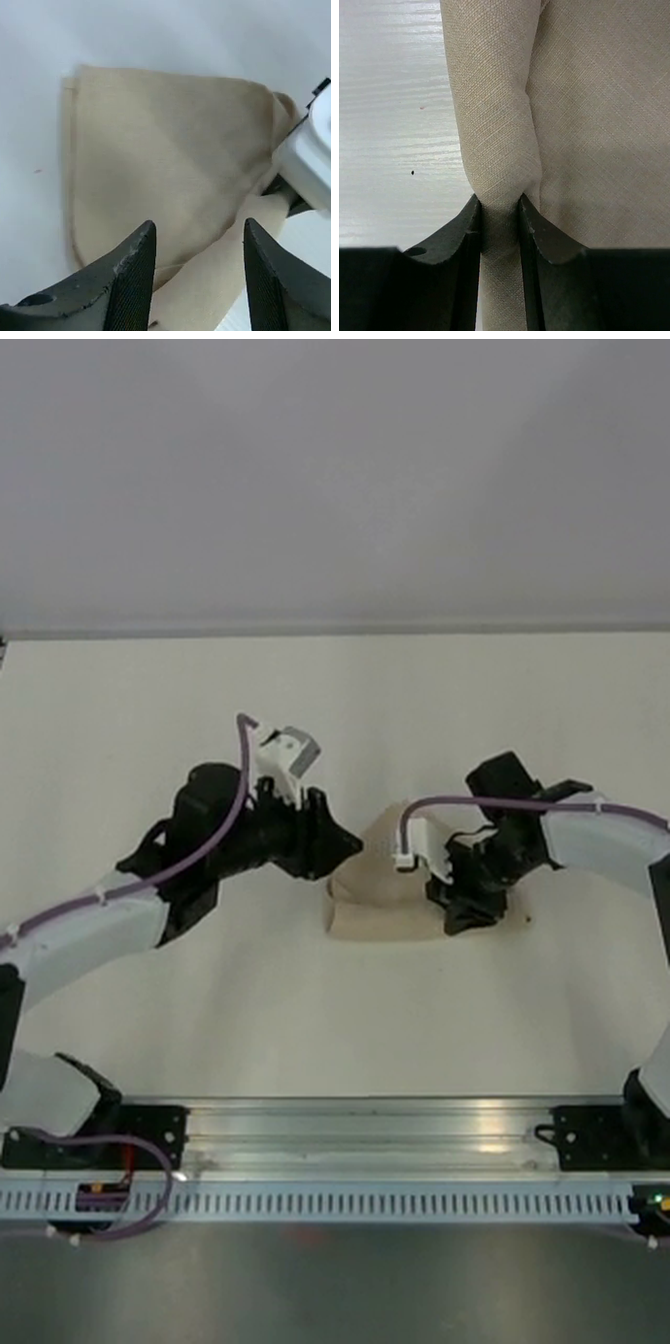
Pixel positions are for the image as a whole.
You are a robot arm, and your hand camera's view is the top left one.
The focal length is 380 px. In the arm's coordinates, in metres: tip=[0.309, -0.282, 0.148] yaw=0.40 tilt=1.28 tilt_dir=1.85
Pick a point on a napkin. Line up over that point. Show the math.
Napkin: pixel (166, 178)
Going straight down, the gripper lands at: (130, 274)
Error right in the image: about 0.023 m
Error up in the image: about 0.075 m
Image right, in the arm's axes = (cos(yaw), sin(yaw)) = (cos(0.40), sin(0.40)) = (0.921, 0.389)
Image up, in the arm's axes = (-sin(yaw), cos(yaw)) = (-0.389, 0.921)
Move = error right * image right + error up * image up = 0.023 * (0.921, 0.389) + 0.075 * (-0.389, 0.921) = (-0.008, 0.078) m
Target = tip + move = (0.309, -0.282) + (-0.008, 0.078) = (0.301, -0.204) m
Distance to move = sqrt((-0.008)^2 + 0.078^2) = 0.078 m
Lined up already (within 0.02 m)? 0.078 >= 0.02, so no
